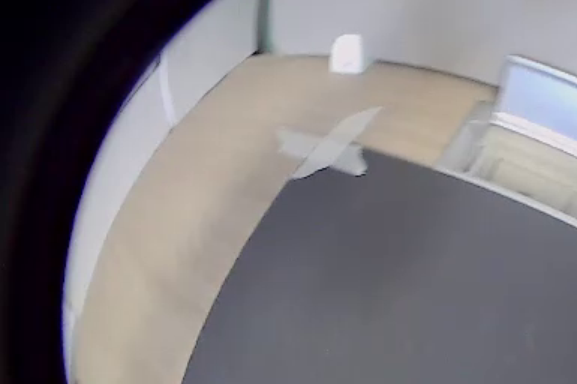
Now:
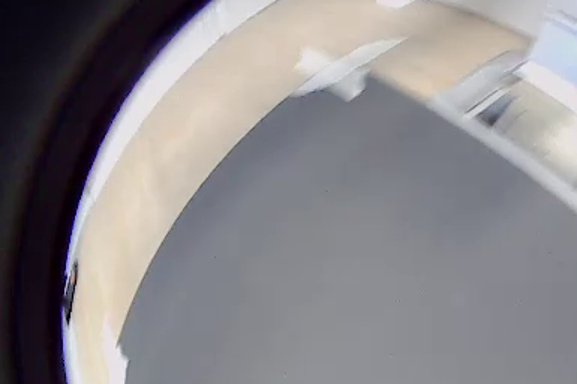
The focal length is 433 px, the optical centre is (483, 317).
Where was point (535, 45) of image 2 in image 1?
[505, 91]
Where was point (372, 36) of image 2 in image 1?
[347, 109]
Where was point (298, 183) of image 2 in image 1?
[336, 265]
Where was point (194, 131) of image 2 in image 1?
[185, 230]
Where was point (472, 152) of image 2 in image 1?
[488, 205]
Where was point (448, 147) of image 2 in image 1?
[466, 206]
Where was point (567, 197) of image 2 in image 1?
[576, 226]
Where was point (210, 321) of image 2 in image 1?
out of view
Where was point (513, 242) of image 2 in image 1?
[549, 275]
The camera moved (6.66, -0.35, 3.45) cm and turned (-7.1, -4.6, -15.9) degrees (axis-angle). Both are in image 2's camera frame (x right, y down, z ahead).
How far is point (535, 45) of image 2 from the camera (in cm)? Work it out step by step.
Same point in image 1: (505, 91)
Lens distortion: too large to triangulate
Depth by eye: about 27.7 cm
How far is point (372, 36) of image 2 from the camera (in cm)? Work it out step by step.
Same point in image 1: (347, 109)
Lens distortion: too large to triangulate
Depth by eye: about 29.3 cm
